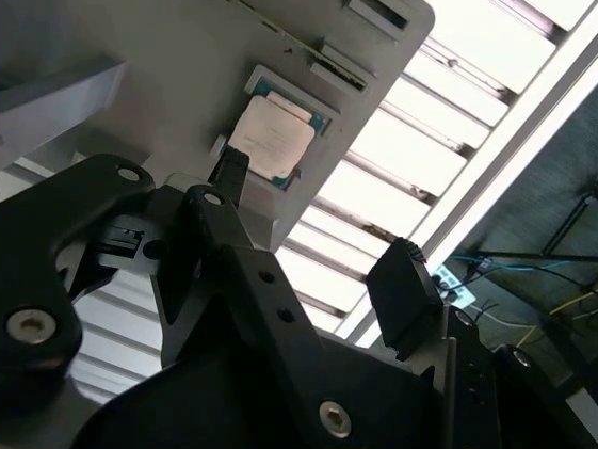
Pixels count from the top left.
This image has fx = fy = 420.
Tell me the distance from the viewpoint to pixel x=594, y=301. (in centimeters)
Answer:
134.0 cm
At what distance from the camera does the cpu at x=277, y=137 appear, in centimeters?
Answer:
25.3 cm
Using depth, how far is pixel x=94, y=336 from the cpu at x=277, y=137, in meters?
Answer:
0.250 m
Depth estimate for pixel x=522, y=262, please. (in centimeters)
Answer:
119.3 cm
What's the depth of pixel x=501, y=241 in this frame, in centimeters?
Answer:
126.7 cm
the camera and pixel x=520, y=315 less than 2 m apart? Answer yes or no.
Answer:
Yes
